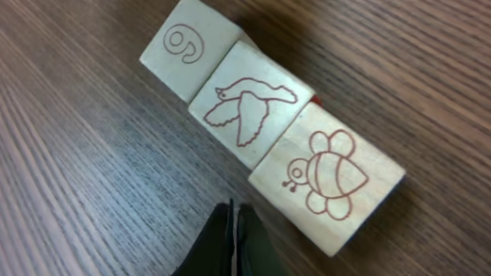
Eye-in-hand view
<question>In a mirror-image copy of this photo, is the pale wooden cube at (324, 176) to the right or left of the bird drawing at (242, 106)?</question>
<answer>left</answer>
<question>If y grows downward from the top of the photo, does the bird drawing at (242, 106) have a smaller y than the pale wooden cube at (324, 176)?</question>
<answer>yes</answer>
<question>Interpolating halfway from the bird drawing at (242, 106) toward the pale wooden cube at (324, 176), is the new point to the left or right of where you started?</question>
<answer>right</answer>
